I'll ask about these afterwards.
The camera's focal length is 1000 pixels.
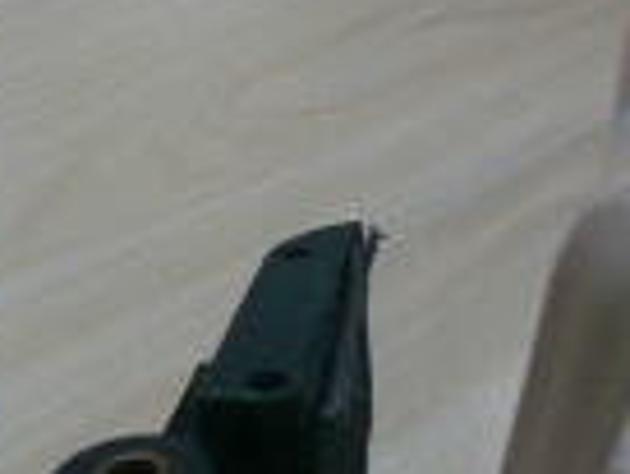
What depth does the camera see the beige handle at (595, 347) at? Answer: 5.2 inches
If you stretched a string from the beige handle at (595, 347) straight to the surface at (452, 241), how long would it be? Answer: 4.6 inches
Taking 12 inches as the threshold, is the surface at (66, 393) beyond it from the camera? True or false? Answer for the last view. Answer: False
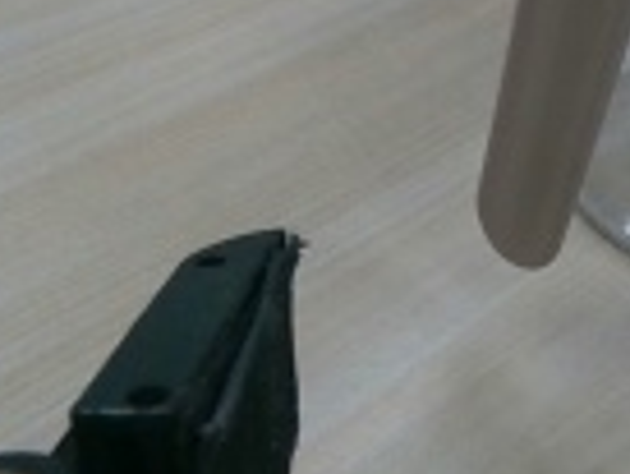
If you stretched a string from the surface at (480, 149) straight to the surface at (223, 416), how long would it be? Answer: 5.7 inches
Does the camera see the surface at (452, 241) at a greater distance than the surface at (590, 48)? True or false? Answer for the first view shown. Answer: False
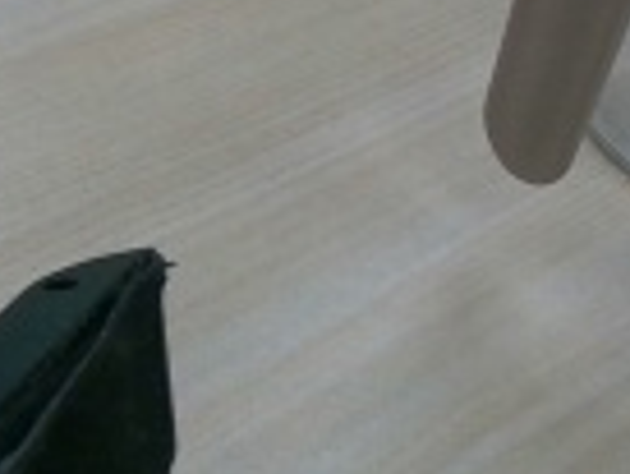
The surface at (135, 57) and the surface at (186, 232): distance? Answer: 1.7 inches
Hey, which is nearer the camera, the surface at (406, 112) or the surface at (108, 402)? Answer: The surface at (108, 402)
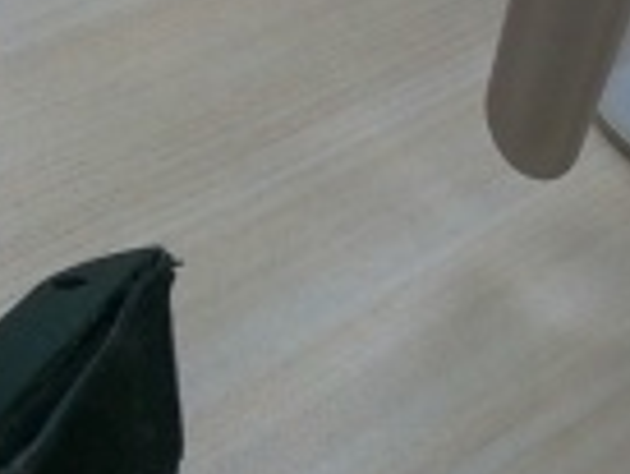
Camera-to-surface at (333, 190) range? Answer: 6.7 inches
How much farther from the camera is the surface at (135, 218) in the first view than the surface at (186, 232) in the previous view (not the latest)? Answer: 3.4 inches
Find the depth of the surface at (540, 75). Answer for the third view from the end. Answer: 5.4 inches
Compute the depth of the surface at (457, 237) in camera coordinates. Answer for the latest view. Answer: 6.5 inches
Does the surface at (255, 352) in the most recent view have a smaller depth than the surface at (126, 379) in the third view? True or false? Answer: False
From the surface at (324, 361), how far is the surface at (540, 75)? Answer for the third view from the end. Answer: 2.6 inches
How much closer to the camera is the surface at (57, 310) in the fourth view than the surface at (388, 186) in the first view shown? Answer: 7.0 inches
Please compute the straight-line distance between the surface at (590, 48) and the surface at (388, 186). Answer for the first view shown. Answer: 3.8 inches
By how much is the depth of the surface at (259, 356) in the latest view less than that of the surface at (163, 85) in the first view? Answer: 5.8 inches
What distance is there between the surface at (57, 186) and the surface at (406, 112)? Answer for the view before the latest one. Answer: 2.5 inches
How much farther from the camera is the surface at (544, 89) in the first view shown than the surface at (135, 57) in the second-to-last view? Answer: 3.9 inches
